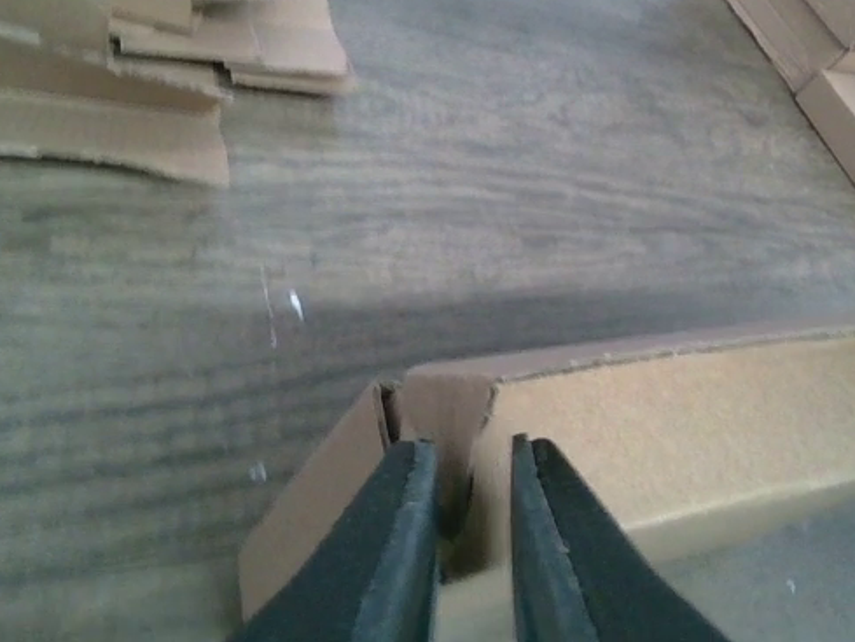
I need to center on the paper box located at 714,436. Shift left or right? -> Right
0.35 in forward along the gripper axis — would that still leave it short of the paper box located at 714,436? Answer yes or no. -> Yes
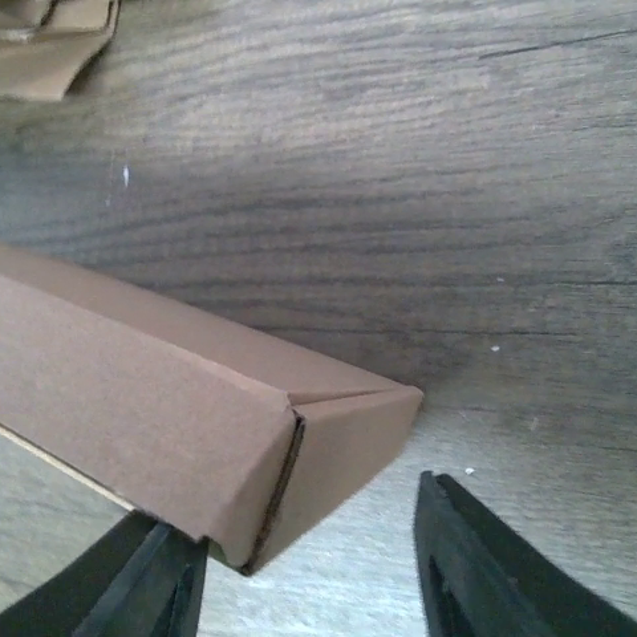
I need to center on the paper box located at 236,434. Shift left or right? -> Left
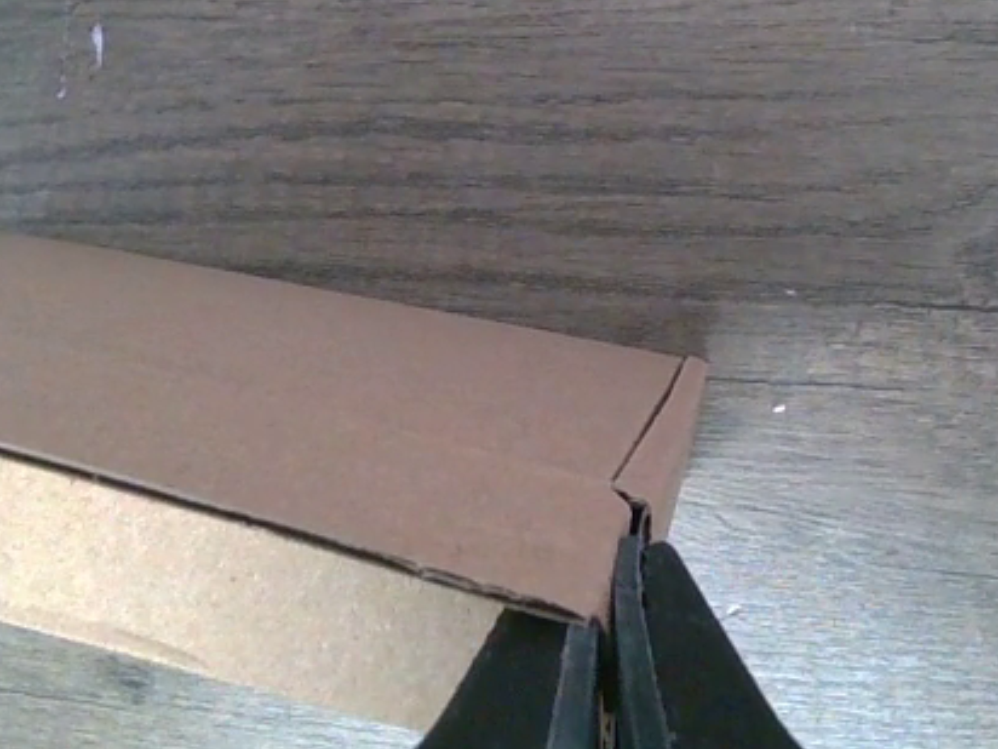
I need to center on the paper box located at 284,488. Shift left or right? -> Left
